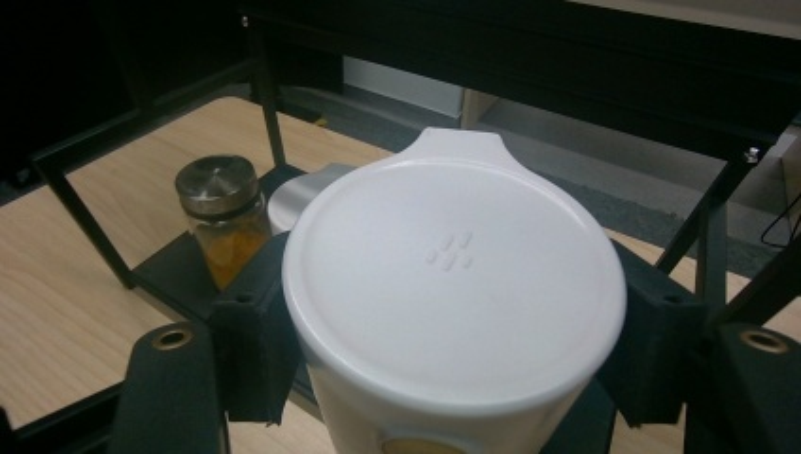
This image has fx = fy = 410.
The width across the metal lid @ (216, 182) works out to 5.5 cm.
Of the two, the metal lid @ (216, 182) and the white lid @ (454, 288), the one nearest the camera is the white lid.
